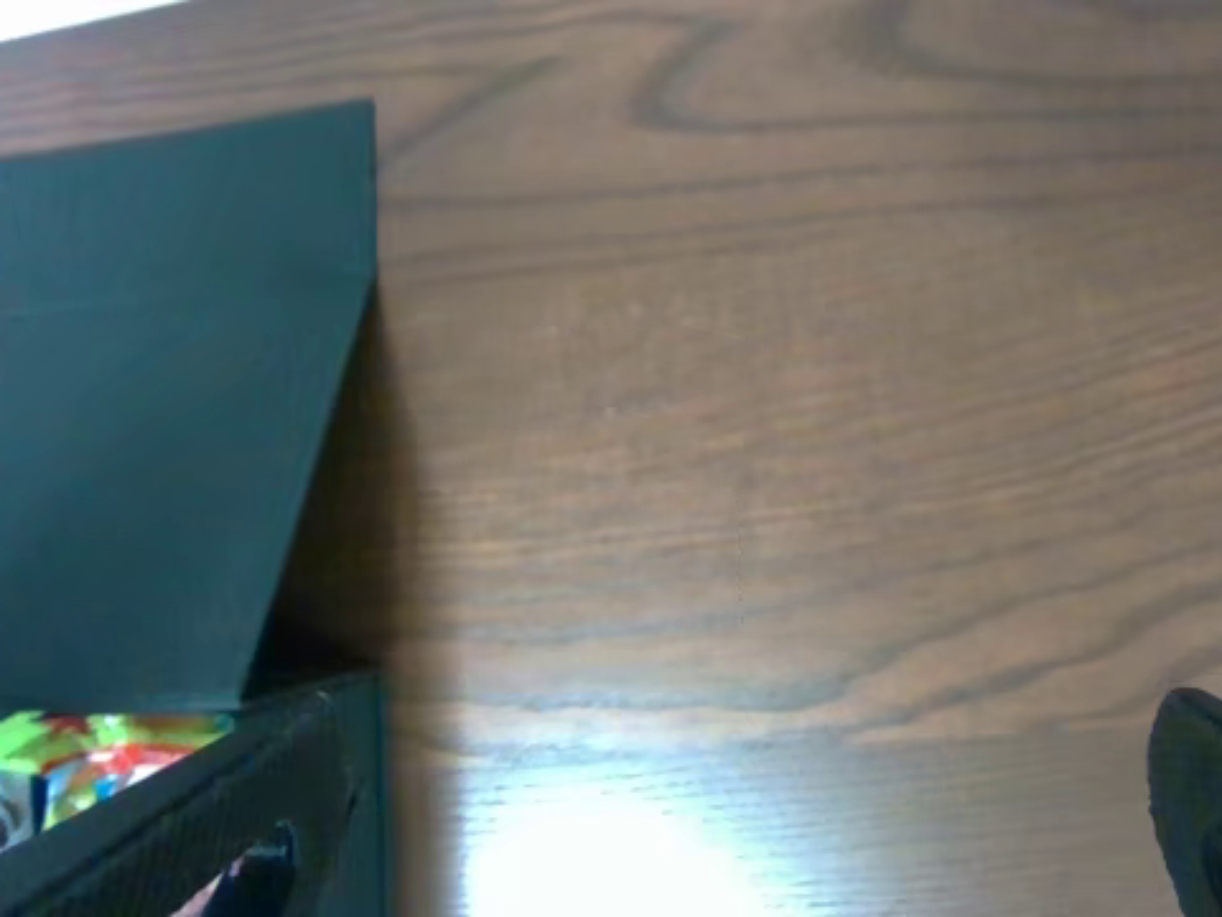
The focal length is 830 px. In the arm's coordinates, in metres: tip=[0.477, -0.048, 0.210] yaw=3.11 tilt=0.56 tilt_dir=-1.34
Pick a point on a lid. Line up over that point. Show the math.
Lid: at (136, 398)
Where the gripper would land: (831, 614)
Error right in the image ≈ -0.281 m
Error up in the image ≈ 0.081 m
Image right, in the arm's axes = (cos(yaw), sin(yaw)) = (cos(3.11), sin(3.11)) = (-1.000, 0.032)
Image up, in the arm's axes = (-sin(yaw), cos(yaw)) = (-0.032, -1.000)
Move = error right * image right + error up * image up = -0.281 * (-1.000, 0.032) + 0.081 * (-0.032, -1.000) = (0.278, -0.090) m
Goal = tip + move = (0.477, -0.048) + (0.278, -0.090) = (0.755, -0.138) m
Distance to move = sqrt(0.278^2 + (-0.090)^2) = 0.292 m
Lined up before moving (within 0.02 m)? 0.292 >= 0.02, so no
